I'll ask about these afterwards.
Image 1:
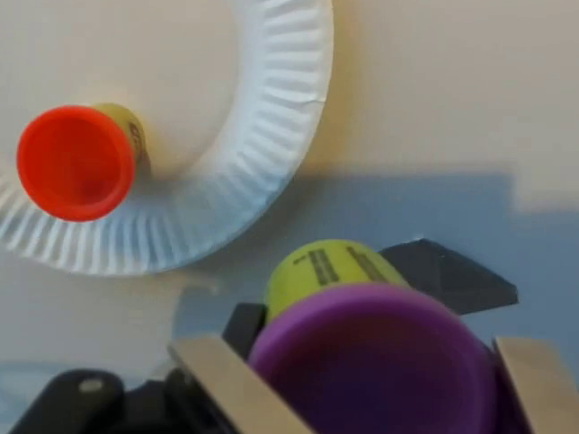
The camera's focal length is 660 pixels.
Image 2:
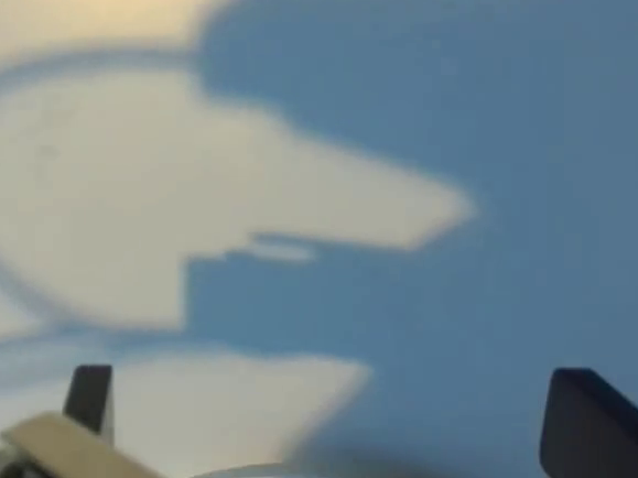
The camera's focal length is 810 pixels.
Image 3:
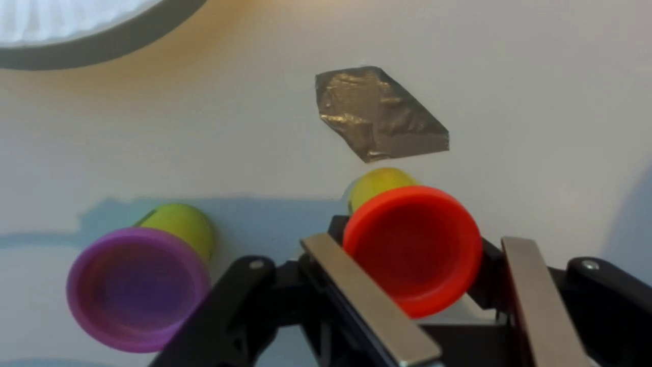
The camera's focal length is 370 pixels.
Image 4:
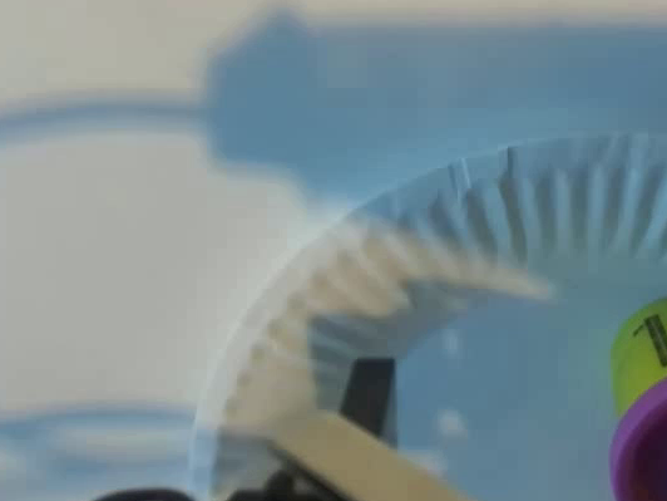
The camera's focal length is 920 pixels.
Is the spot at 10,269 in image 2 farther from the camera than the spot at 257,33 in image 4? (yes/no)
Yes.
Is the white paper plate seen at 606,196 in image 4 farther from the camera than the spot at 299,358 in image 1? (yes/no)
Yes.
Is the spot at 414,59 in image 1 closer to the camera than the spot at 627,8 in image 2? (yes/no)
No.
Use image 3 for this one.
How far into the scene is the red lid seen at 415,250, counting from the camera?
13.8 cm.
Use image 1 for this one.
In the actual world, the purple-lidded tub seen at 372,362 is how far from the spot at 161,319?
25.2 cm.
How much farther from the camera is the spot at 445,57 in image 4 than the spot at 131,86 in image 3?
5.5 cm.
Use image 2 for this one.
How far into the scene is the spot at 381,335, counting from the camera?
29.3 cm.
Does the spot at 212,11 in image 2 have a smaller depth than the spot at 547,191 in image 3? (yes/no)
No.
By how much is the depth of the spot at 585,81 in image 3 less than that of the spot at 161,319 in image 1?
17.5 cm.
